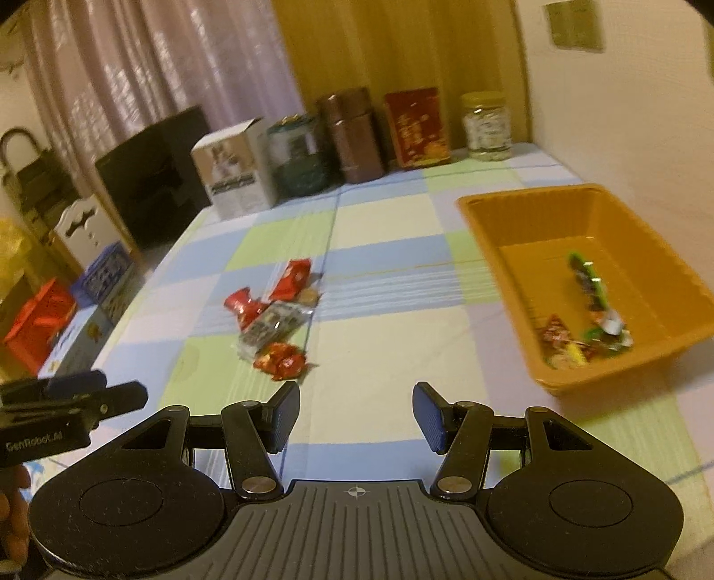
Guess how far the orange tray at (x=525, y=214) is from the lens. Use a full sentence.
=> The orange tray at (x=525, y=214) has a depth from the camera of 0.358 m.
In this photo, does the point at (x=453, y=212) lie less than 1 m from the point the shot was taken from? Reply YES or NO.
=> YES.
From this vantage point, how far off is the point at (x=436, y=30)? Use a full sentence.
=> The distance from the camera to the point at (x=436, y=30) comes out to 0.491 m.
